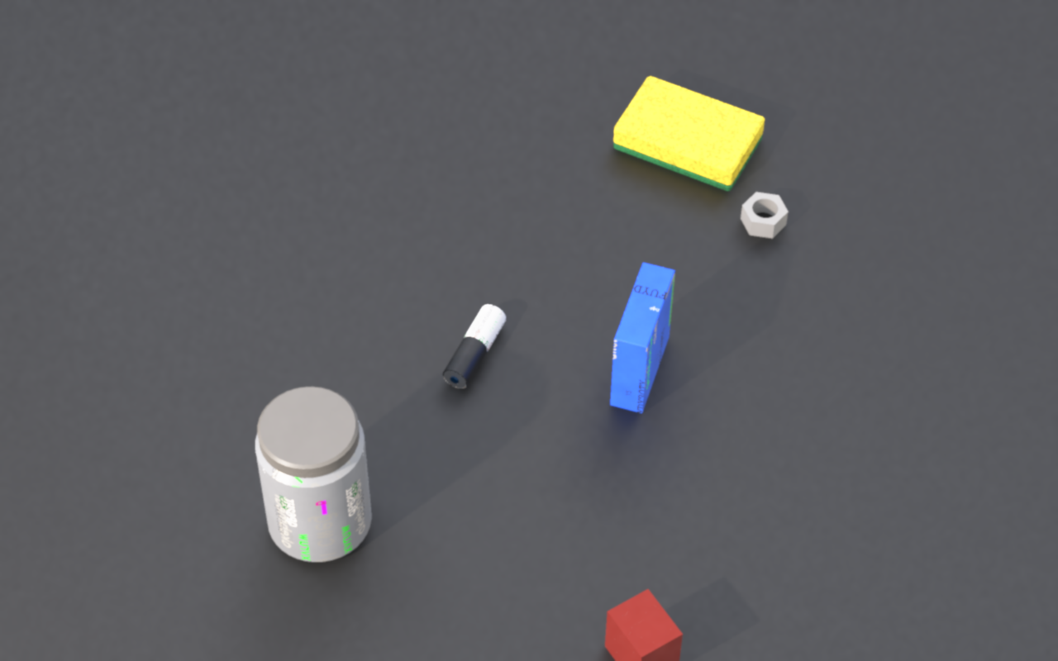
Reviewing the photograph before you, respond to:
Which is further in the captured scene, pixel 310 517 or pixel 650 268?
pixel 650 268

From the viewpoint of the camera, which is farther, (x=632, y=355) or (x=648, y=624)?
(x=632, y=355)

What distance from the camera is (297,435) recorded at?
148.7cm

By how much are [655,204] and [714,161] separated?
6.0cm

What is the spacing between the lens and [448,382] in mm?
1663

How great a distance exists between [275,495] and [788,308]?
0.451 m

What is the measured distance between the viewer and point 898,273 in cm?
173.5

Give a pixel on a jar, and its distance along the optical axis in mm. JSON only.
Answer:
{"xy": [313, 473], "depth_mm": 1478}

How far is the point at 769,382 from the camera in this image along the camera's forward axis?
5.473 ft

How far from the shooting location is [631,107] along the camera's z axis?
181.0 centimetres

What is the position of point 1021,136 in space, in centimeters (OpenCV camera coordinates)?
(41.3, -16.3, 182.7)

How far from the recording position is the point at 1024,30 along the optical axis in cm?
190.4

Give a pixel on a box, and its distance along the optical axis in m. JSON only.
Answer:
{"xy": [641, 337], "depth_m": 1.589}

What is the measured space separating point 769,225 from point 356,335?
0.342 metres

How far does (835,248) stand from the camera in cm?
175.1

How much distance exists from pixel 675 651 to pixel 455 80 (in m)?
0.593

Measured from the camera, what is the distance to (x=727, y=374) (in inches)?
65.85

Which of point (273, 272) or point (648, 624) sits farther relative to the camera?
point (273, 272)

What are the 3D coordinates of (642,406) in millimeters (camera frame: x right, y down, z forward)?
(86, 58, 1642)
